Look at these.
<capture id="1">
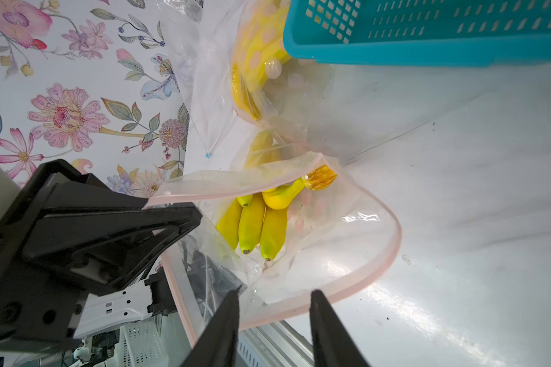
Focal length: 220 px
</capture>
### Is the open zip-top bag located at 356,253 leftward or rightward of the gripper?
Right

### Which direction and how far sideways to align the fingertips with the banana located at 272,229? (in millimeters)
Left: 3 millimeters

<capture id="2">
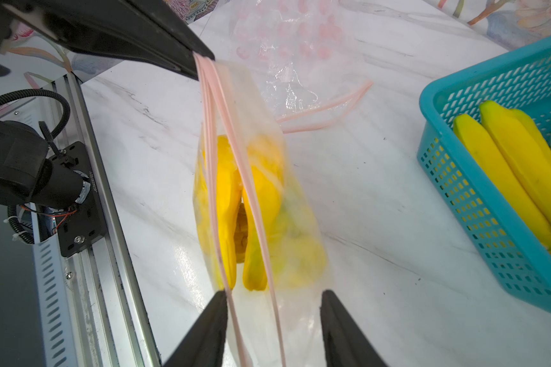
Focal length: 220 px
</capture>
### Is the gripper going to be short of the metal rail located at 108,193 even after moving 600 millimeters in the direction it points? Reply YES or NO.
NO

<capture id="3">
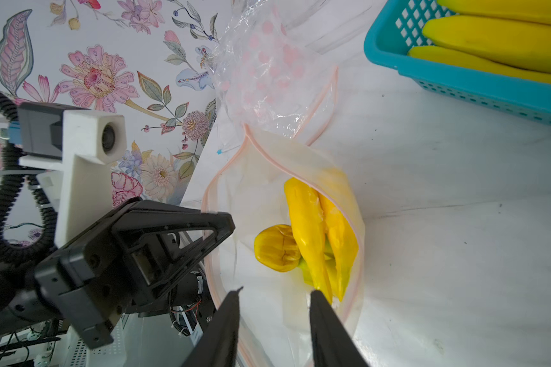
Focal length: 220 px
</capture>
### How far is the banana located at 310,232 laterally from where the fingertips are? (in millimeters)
Right: 32 millimeters

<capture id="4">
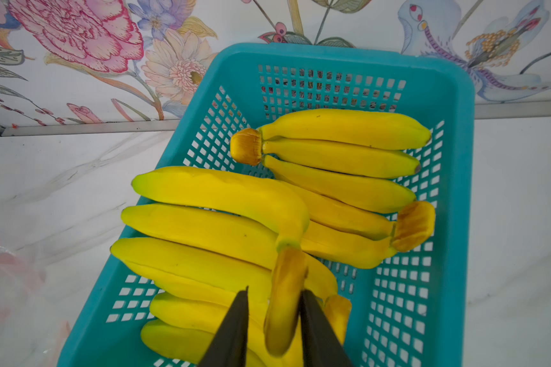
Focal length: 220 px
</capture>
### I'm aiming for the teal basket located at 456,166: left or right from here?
Right

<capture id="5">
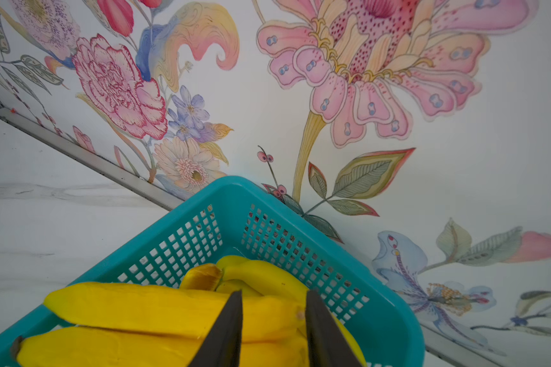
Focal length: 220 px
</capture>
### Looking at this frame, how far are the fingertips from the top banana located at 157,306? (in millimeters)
~113 millimeters

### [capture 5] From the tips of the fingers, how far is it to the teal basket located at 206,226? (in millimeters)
~195 millimeters

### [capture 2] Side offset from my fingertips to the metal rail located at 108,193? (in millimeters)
Left: 288 millimeters

